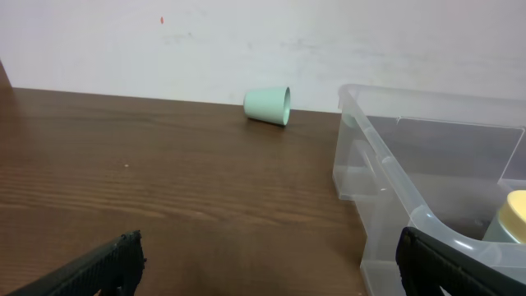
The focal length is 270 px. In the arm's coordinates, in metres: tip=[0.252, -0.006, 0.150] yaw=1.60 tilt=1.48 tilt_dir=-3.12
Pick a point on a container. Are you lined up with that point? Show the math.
Container: pixel (430, 159)
Spot straight below the gripper: below the image
Error right in the image ≈ 0.267 m
Error up in the image ≈ 0.277 m
Image right, in the arm's axes = (cos(yaw), sin(yaw)) = (cos(1.60), sin(1.60)) = (-0.029, 1.000)
Image up, in the arm's axes = (-sin(yaw), cos(yaw)) = (-1.000, -0.029)
Move = error right × image right + error up × image up = 0.267 × (-0.029, 1.000) + 0.277 × (-1.000, -0.029) = (-0.285, 0.259) m
New position = tip + move = (0.252, -0.006) + (-0.285, 0.259) = (-0.033, 0.253) m
Length of the move = √((-0.285)² + 0.259²) = 0.385 m
Lined up (within 0.02 m)? 0.385 ≥ 0.02, so no
